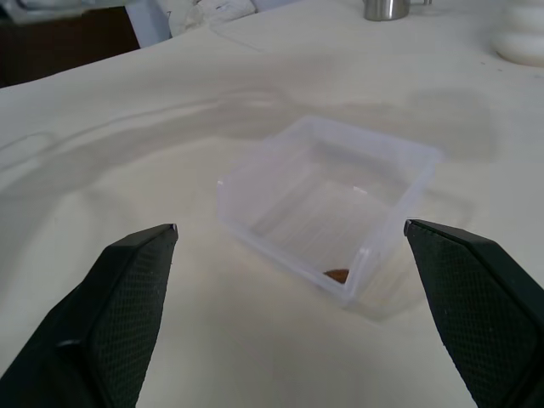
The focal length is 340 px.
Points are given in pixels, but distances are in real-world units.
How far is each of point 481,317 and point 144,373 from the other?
7.4 cm

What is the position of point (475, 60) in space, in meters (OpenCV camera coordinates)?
(0.252, -0.168, 0.403)

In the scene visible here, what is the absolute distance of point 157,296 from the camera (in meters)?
0.085

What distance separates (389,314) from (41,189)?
0.316m

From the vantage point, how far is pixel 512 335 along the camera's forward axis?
2.40 inches

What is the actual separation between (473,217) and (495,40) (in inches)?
11.68

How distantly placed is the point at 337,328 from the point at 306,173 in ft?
0.451

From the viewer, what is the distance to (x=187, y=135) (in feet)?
1.149

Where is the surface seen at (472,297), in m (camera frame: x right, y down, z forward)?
(0.044, 0.021, 0.072)

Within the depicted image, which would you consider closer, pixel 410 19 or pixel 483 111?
pixel 483 111

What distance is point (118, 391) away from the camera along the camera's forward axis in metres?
0.063

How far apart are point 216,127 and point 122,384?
312 millimetres

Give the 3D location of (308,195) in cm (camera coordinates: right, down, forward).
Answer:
(3.2, -0.3, 25.7)

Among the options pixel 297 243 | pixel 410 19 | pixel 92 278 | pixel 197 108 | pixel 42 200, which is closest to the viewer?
pixel 92 278

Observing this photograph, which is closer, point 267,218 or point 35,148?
point 267,218

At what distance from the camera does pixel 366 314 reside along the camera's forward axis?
0.174 metres

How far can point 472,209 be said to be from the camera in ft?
0.723

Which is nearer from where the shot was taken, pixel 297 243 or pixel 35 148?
pixel 297 243

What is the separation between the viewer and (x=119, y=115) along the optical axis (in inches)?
16.07

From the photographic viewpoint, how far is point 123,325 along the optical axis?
65 millimetres

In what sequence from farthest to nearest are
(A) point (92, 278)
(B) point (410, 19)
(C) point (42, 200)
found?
(B) point (410, 19) → (C) point (42, 200) → (A) point (92, 278)

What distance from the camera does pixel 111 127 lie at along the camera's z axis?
38.7 cm

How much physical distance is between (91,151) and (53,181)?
50 millimetres
